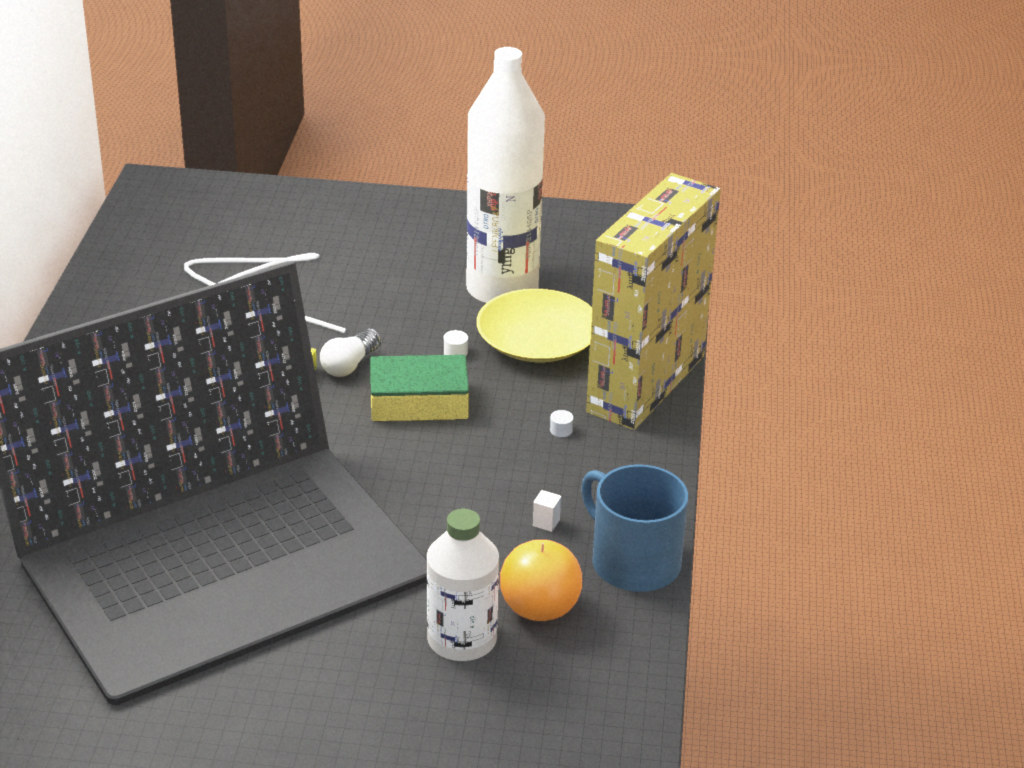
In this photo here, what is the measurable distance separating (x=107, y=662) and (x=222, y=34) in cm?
214.0

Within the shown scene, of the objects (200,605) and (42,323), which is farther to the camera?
(42,323)

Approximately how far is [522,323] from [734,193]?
2072 mm

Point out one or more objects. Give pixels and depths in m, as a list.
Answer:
- bulb (348, 352): 2.136 m

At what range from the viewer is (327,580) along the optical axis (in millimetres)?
1864

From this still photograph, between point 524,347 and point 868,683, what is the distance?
109.1 cm

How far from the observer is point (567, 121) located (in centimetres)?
448.9

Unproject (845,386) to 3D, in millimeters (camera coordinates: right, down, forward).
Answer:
(640, 5, 3648)

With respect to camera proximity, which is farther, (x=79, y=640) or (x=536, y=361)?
(x=536, y=361)

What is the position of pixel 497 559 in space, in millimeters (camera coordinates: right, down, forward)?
(-13, 162, 1758)

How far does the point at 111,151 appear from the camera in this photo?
4.322 m

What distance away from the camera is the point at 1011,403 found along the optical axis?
3.616 m

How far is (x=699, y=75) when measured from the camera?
15.417 ft

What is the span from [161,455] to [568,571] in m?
0.442

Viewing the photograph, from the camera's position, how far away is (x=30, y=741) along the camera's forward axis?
1.700 metres

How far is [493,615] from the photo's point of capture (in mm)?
1785

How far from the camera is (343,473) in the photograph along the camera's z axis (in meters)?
2.000
